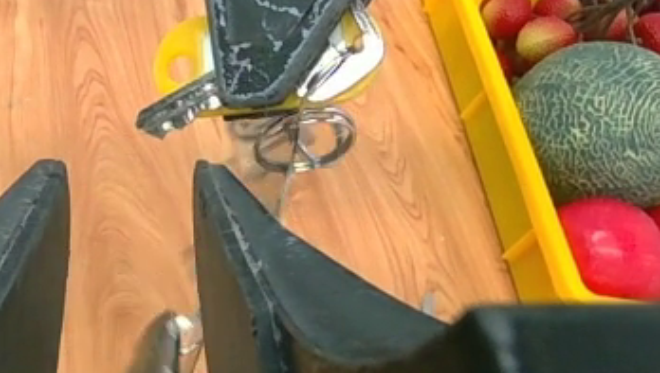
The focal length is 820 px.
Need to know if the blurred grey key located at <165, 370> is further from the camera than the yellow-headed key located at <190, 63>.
yes
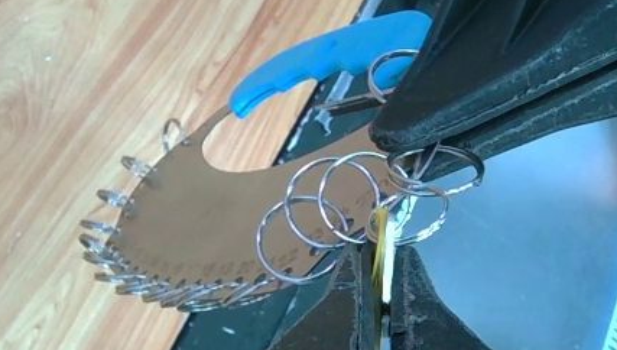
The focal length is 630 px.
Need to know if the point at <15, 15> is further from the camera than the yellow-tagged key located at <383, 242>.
yes
